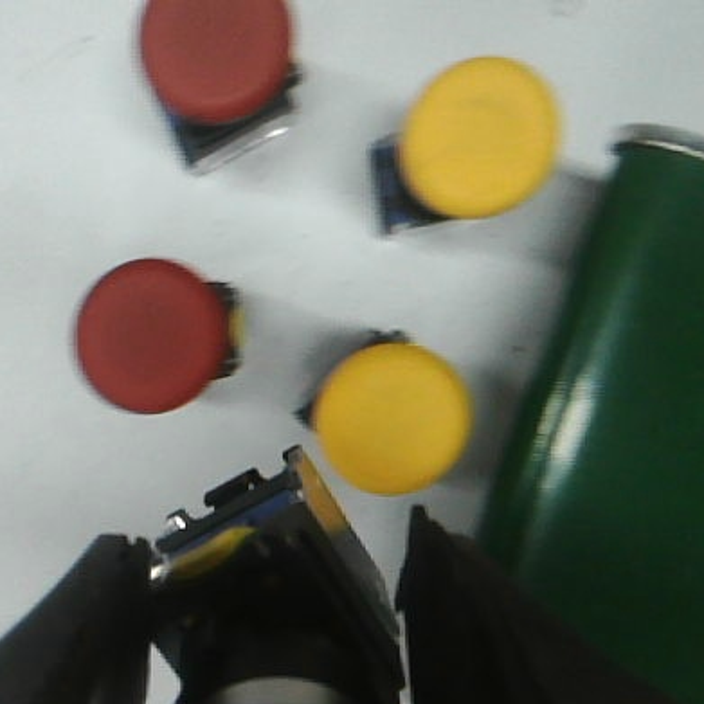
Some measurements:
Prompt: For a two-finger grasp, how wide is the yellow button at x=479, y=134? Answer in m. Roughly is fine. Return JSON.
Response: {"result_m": 0.04}

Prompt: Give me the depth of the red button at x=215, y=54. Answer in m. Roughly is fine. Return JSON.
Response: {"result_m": 0.21}

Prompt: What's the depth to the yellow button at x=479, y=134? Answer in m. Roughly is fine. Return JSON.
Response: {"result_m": 0.22}

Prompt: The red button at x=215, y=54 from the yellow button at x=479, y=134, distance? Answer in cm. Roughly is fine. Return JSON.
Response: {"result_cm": 7}

